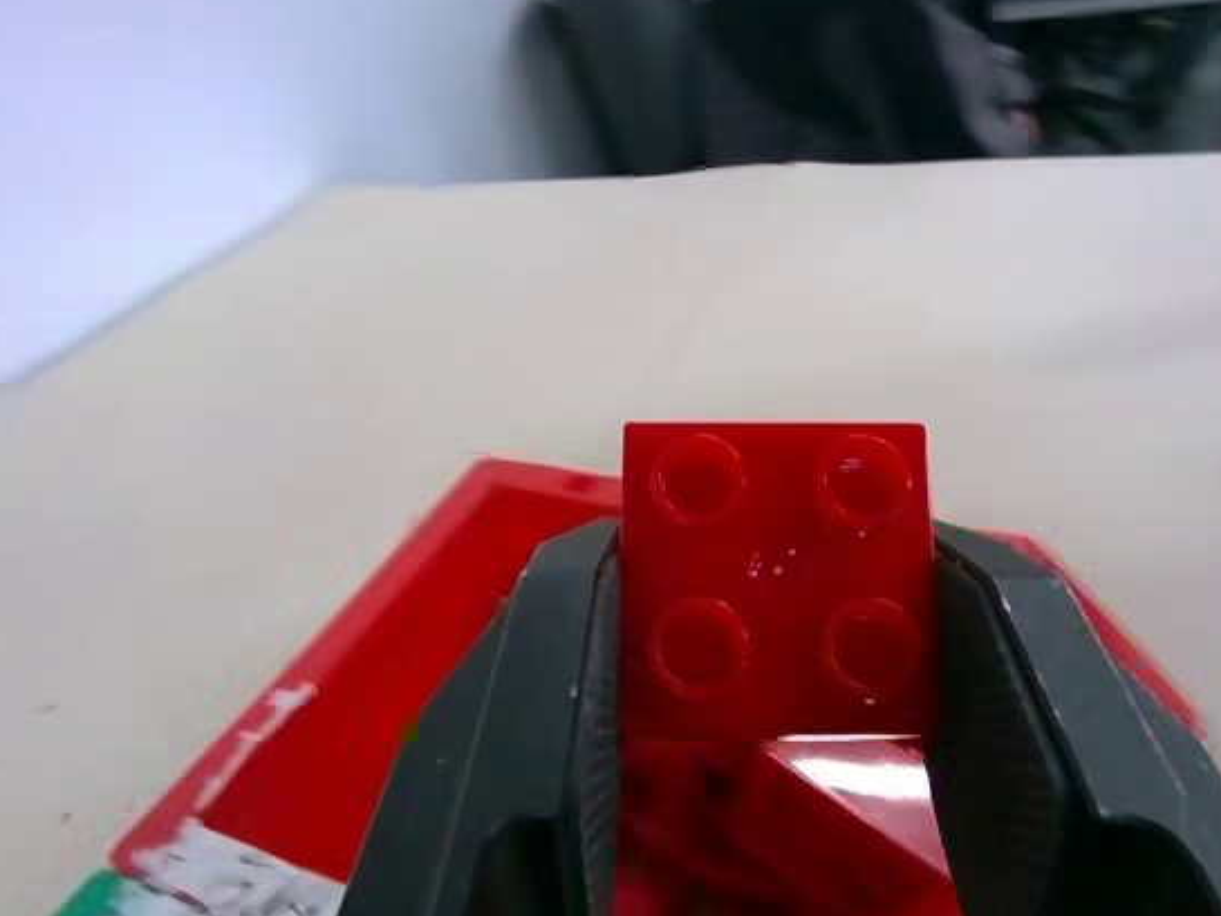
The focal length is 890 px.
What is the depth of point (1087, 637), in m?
0.070
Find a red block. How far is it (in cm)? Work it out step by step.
Location: (778, 547)
Opposite edges: (778, 424), (778, 735)
Span in the image = 735 - 424 = 311 px
Physical span: about 3.0 cm
Distance from the camera = focal length * physical span / span in the image = 890 * 3.0 / 311 = 8.6 cm
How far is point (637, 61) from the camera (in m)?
0.950
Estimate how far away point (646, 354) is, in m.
0.435
